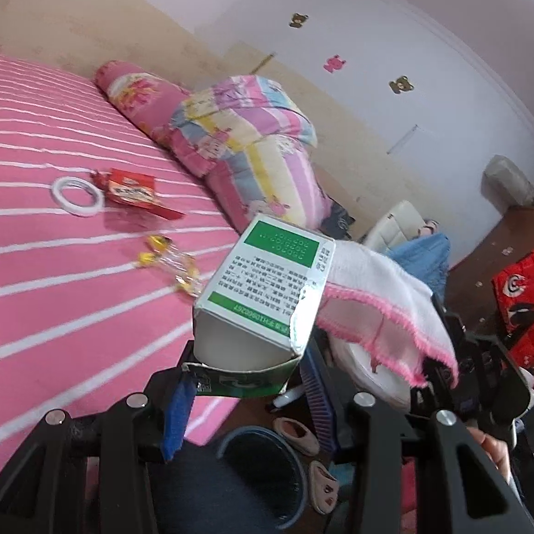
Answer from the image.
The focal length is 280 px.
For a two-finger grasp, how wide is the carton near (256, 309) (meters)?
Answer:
about 0.039 m
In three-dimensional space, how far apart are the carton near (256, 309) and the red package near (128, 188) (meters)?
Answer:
about 0.561 m
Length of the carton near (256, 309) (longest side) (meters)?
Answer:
about 0.078 m
